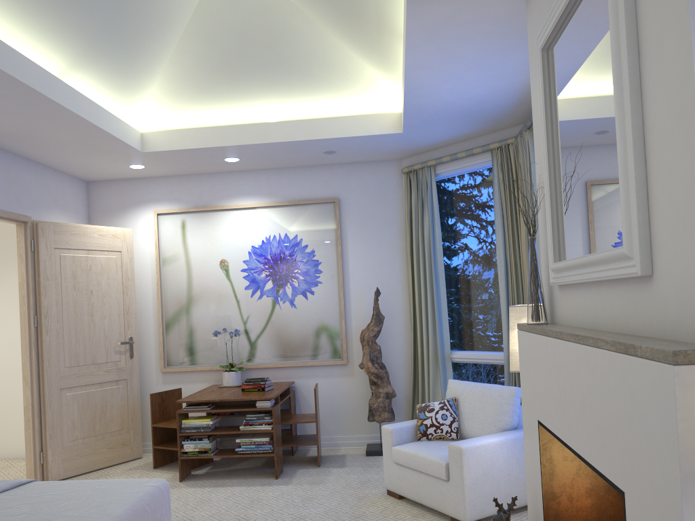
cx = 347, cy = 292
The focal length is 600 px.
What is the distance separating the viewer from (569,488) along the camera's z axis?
7.37 ft

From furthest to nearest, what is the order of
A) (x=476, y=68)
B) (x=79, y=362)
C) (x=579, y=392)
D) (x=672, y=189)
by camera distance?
(x=79, y=362)
(x=476, y=68)
(x=579, y=392)
(x=672, y=189)

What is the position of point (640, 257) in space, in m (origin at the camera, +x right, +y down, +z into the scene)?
(0.69, -0.08, 1.42)

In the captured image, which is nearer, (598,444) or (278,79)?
(598,444)

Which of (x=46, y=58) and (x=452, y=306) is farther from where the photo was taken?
(x=452, y=306)

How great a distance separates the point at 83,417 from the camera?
190 inches

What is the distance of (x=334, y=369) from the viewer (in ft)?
17.4

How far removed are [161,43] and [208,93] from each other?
21.4 inches

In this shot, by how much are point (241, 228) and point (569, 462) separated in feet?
12.4

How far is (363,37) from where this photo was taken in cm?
380

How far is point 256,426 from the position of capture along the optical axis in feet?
14.6

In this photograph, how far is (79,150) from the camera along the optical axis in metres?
4.48

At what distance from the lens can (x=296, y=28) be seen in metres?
4.00

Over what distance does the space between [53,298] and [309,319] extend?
2056mm

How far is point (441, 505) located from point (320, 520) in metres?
0.71

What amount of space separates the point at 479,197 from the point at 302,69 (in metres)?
1.68

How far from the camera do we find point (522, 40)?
2946 millimetres

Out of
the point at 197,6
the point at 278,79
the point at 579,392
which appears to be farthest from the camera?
the point at 278,79

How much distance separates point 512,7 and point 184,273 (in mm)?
3709

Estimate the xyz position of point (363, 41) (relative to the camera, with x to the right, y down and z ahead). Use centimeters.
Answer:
(10, -161, 385)

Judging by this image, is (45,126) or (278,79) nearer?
(45,126)

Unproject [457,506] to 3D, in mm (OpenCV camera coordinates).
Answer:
(600, 1171, 3292)

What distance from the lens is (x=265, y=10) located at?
3891mm
